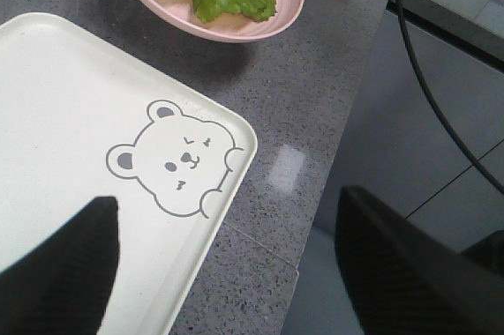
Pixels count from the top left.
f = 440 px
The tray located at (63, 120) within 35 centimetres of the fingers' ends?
yes
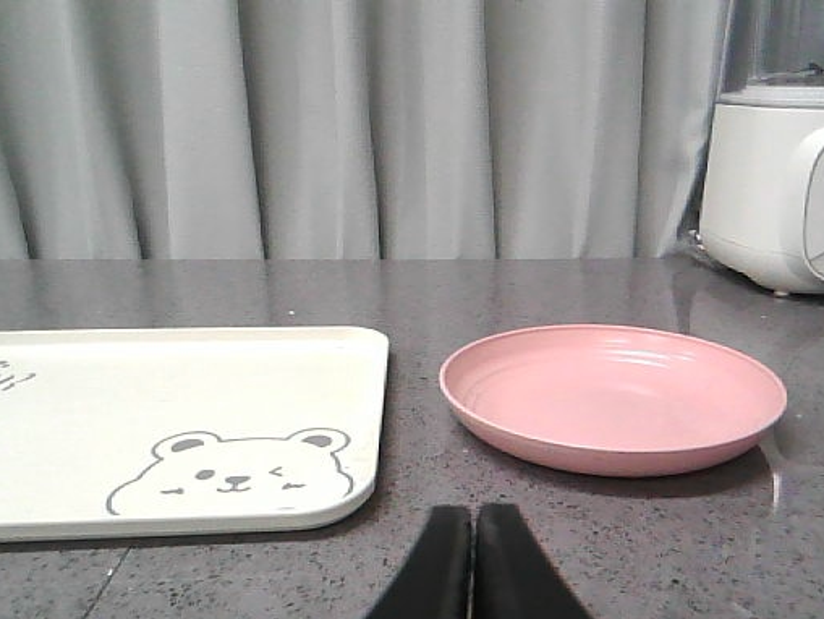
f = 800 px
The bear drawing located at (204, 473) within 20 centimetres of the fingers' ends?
no
